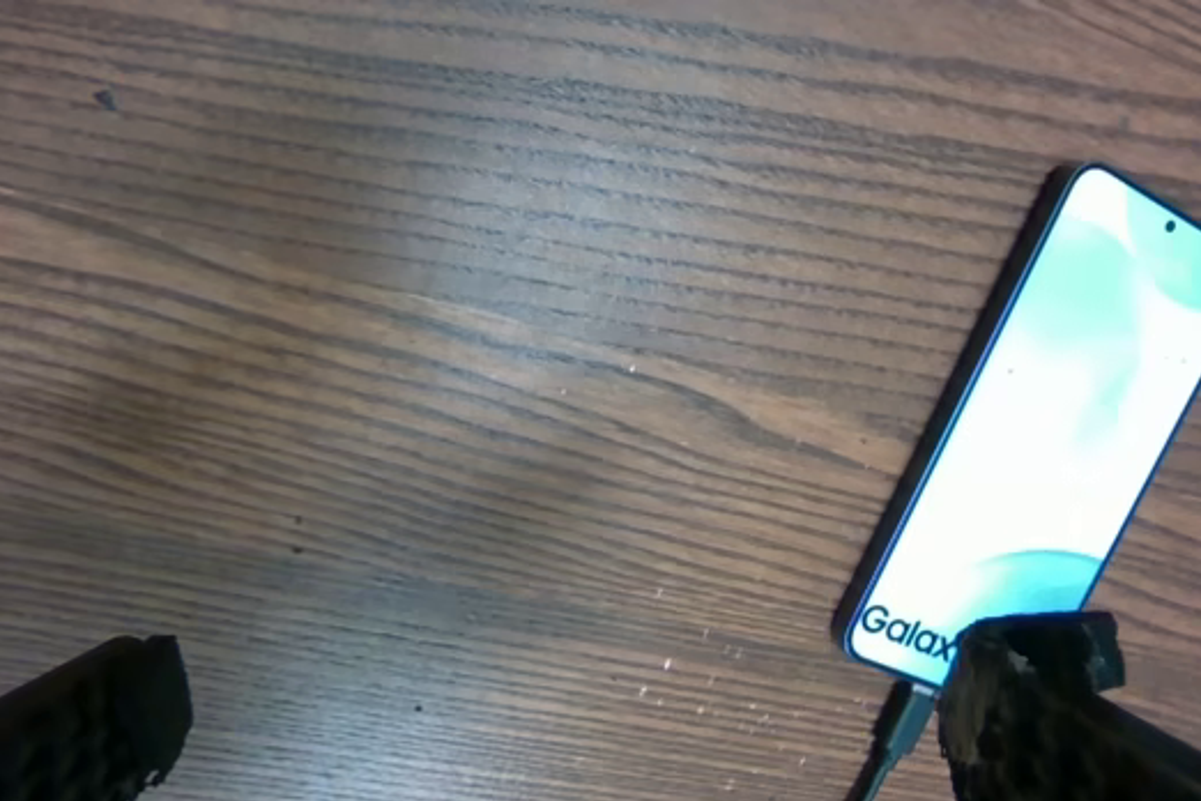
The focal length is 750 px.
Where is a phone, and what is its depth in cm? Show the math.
Pixel: (1123, 286)
Edge pixels: (926, 683), (1166, 204)
Size in the image = √((1166 - 926)² + (683 - 204)²) = 536 px
Physical size ≈ 15.7 cm
Depth = focal length × physical size / size in the image = 750 × 15.7 / 536 = 22.0 cm
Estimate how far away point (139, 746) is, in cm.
8.3
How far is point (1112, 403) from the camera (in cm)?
22.2
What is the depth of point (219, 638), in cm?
19.3
